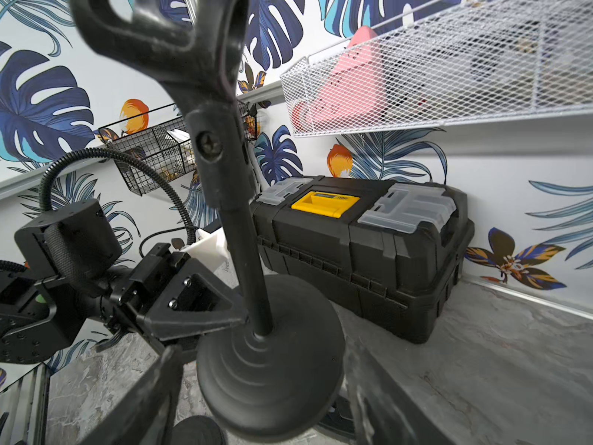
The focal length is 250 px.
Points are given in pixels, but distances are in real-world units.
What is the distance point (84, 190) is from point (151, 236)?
19.2 cm

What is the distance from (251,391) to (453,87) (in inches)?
13.64

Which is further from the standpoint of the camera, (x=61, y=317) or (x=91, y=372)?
(x=91, y=372)

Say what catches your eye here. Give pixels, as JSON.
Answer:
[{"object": "microphone clip", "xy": [167, 42]}]

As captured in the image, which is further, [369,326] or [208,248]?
[369,326]

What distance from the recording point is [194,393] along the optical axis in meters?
0.426

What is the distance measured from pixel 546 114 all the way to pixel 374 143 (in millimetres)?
294

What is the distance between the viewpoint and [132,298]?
0.194m

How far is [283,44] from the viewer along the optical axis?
21.61 inches

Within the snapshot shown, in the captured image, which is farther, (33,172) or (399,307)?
(33,172)

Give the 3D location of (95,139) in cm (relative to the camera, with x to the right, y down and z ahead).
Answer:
(-49.9, -19.2, 55.5)

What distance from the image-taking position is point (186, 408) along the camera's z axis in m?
0.406

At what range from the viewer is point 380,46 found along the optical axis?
1.160 ft

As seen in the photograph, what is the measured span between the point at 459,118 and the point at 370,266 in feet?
0.676

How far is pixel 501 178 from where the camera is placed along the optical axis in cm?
42.5

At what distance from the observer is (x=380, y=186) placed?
495 millimetres

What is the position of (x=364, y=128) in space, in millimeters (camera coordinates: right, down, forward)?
(96, -129, 379)

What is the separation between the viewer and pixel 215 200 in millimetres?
101
